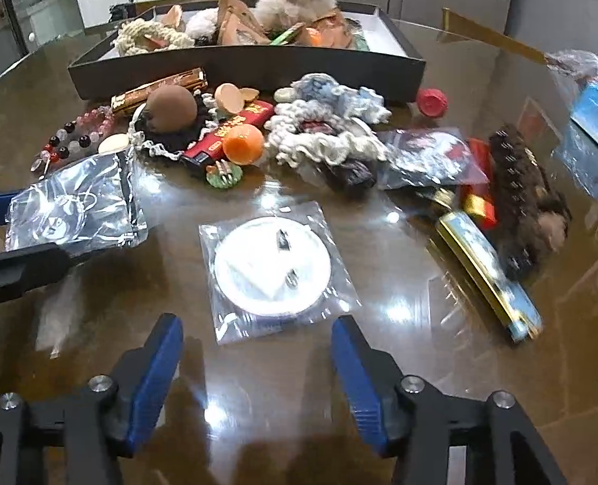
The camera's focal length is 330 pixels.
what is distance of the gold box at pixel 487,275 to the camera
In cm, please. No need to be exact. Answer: Approximately 14 centimeters.
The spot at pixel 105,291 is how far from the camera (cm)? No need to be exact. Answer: Maybe 14 centimeters.
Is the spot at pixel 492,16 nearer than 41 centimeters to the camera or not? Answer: No.
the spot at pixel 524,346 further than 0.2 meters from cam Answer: No.
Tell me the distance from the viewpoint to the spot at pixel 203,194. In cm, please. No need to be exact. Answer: That's 18 centimeters.
